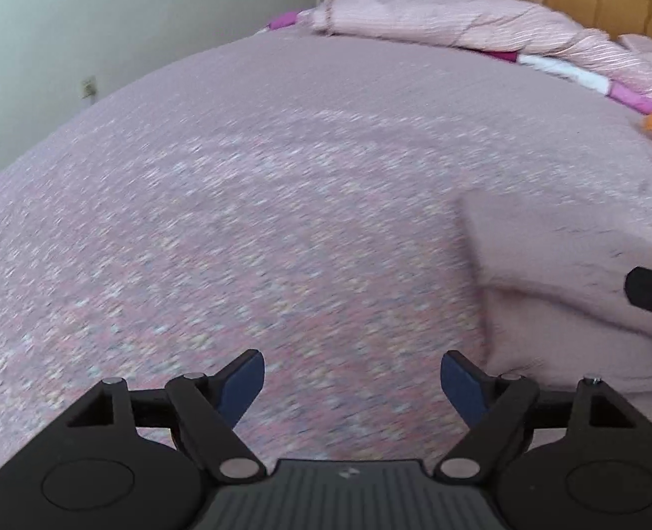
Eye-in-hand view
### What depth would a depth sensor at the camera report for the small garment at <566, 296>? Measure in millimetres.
215 millimetres

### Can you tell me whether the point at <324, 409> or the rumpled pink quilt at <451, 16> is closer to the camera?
the point at <324, 409>

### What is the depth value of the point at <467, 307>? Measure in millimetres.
220 millimetres

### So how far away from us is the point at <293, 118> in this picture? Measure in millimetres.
416 millimetres

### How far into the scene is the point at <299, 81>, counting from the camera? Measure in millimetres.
524 millimetres

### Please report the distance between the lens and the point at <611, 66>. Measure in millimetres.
711 millimetres

